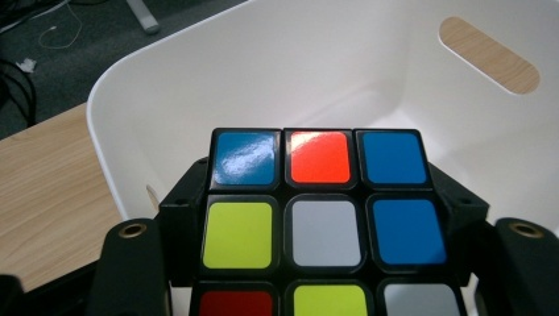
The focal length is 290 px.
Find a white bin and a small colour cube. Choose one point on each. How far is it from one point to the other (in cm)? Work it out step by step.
White bin: pixel (327, 62), depth ≈ 25.7 cm
Small colour cube: pixel (245, 163), depth ≈ 8.0 cm
Offset in the image plane ≈ 10.2 cm
Depth offset = 25.7 − 8.0 = 17.7 cm
Total distance = √(offset in the image plane² + depth offset²) = √(10.2² + 17.7²) = 20.4 cm
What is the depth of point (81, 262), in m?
0.243
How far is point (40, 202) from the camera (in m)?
0.269
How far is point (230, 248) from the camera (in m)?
0.069
